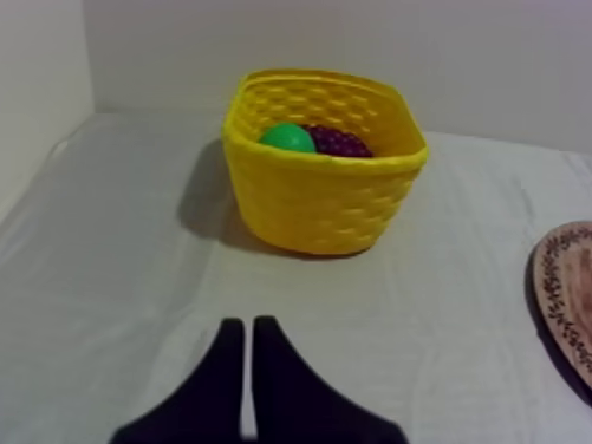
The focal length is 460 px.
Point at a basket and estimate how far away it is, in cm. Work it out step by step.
Position in the image: (324, 195)
Endpoints: (227, 161), (425, 161)
Size in the image = 425 − 227 = 198 px
Real size ≈ 17.6 cm
Distance from the camera = focal length × real size ÷ size in the image = 460 × 17.6 ÷ 198 = 40.9 cm
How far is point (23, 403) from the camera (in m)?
0.30
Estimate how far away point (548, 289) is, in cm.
36.9
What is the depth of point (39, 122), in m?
0.58
